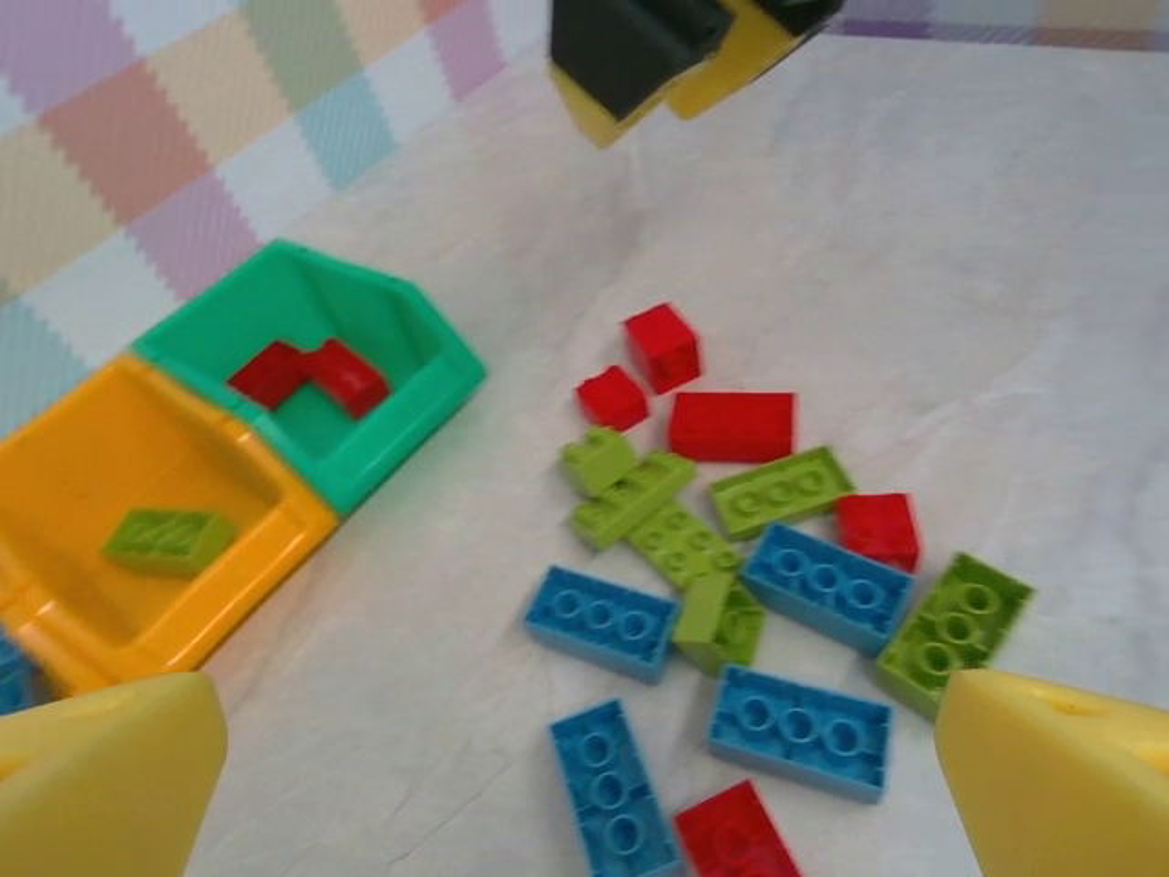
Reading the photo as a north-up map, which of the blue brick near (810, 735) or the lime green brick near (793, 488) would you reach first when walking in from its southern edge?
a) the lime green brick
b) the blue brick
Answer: b
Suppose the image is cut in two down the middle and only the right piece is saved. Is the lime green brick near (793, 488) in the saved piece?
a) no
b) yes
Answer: b
